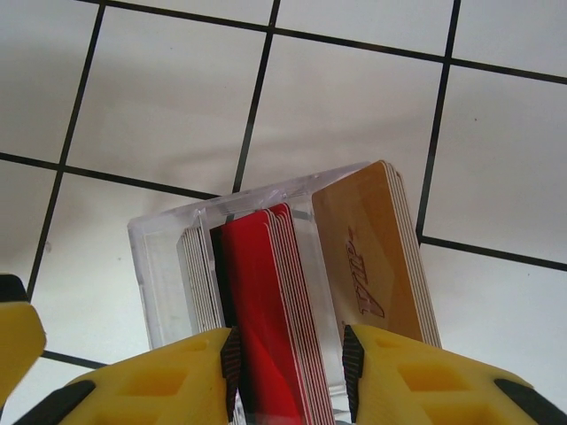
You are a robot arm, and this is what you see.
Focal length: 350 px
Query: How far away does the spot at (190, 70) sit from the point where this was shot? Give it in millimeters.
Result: about 196 mm
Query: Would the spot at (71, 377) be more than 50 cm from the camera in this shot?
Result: no
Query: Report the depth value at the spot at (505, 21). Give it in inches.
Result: about 7.6 in
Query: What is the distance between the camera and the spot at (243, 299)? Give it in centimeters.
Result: about 13.9 cm
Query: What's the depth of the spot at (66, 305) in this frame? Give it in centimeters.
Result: about 18.8 cm
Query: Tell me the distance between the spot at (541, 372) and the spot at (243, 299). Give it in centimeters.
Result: about 15.9 cm
